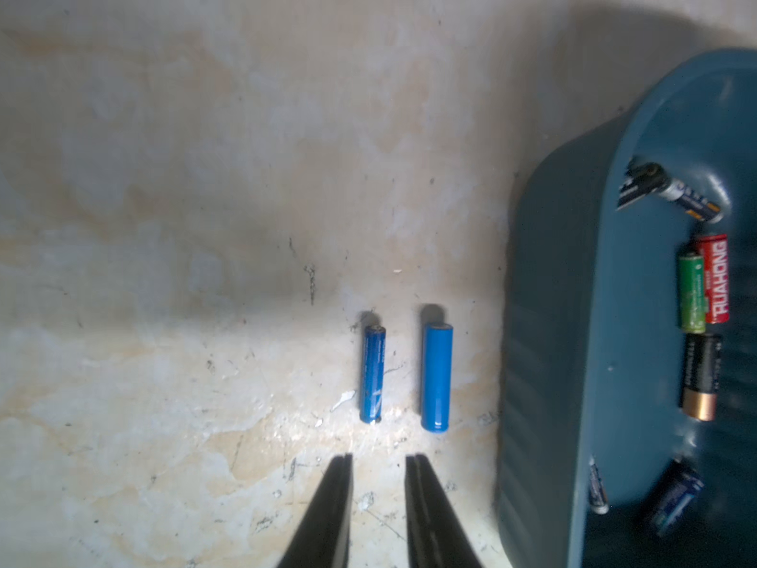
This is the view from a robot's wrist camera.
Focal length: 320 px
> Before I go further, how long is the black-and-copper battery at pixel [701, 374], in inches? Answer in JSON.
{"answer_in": 1.9}
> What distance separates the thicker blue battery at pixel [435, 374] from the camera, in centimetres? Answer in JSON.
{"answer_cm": 15.0}
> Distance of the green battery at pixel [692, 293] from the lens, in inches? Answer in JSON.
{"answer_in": 7.0}
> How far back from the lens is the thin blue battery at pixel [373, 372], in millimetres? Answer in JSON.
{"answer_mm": 146}
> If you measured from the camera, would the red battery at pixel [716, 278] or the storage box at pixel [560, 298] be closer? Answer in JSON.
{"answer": "storage box"}
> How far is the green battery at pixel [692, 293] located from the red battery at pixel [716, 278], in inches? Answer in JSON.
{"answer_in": 0.5}
